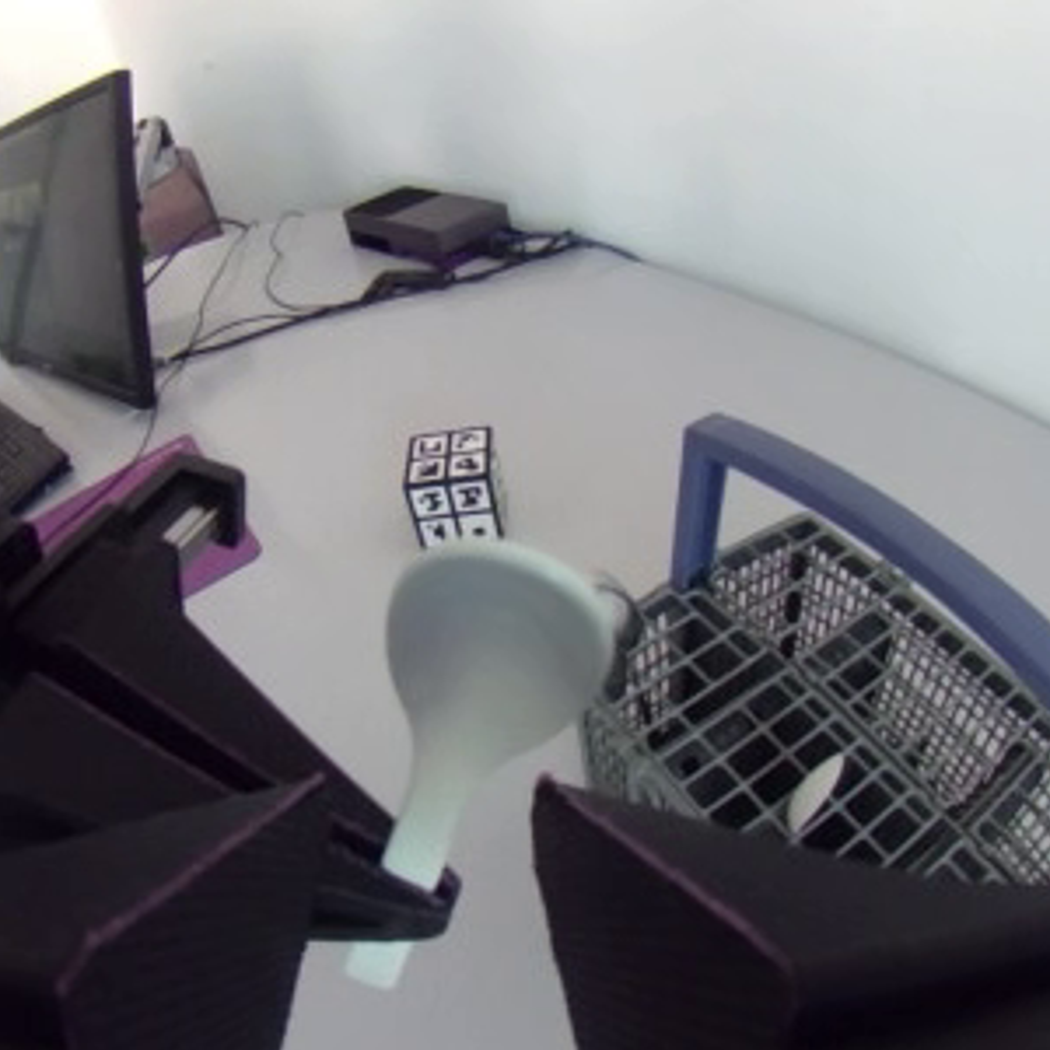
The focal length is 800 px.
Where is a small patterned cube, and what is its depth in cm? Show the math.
Position in the image: (453, 477)
Endpoints: (404, 491), (498, 481)
Size in the image = √((498 - 404)² + (491 - 481)²) = 95 px
Actual size ≈ 6.4 cm
Depth = focal length × actual size / size in the image = 800 × 6.4 / 95 = 53.9 cm
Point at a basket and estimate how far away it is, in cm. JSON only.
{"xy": [834, 645], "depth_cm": 29.8}
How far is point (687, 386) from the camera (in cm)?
65.7
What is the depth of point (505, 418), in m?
0.678
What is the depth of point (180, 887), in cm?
7.2
